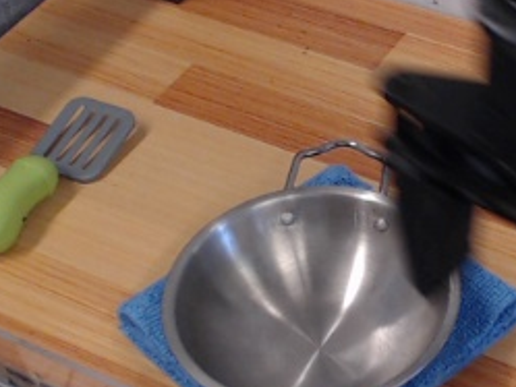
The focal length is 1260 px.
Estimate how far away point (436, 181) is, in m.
0.36
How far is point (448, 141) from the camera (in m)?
0.37
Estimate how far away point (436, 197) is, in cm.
36.5
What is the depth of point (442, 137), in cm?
36.2
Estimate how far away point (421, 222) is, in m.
0.37
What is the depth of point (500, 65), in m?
0.32
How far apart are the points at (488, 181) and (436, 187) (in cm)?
1.5
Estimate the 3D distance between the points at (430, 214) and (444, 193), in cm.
0.8
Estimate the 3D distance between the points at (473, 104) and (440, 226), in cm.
4.1
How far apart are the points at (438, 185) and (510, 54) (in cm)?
5.8
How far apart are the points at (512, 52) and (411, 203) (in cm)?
6.7
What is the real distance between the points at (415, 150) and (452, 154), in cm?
1.2
